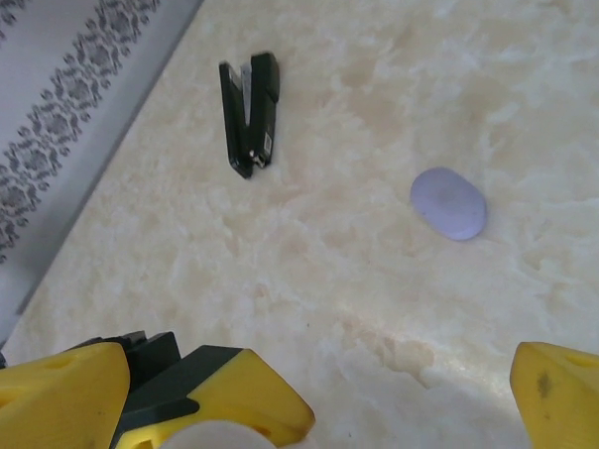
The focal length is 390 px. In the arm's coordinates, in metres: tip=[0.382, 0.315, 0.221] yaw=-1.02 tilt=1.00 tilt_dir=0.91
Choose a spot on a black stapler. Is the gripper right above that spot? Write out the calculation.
Black stapler: pixel (250, 94)
Going straight down, the gripper lands at: (472, 387)
Gap right in the image: about -0.176 m
Gap up in the image: about 0.302 m
Image right, in the arm's axes = (cos(yaw), sin(yaw)) = (cos(-1.02), sin(-1.02)) = (0.523, -0.852)
Image up, in the arm's axes = (-sin(yaw), cos(yaw)) = (0.852, 0.523)
Move = gap right * image right + gap up * image up = -0.176 * (0.523, -0.852) + 0.302 * (0.852, 0.523) = (0.165, 0.308) m
Goal = tip + move = (0.382, 0.315) + (0.165, 0.308) = (0.547, 0.623) m
Length of the move = sqrt(0.165^2 + 0.308^2) = 0.349 m
Lined up (within 0.02 m)? 0.349 >= 0.02, so no
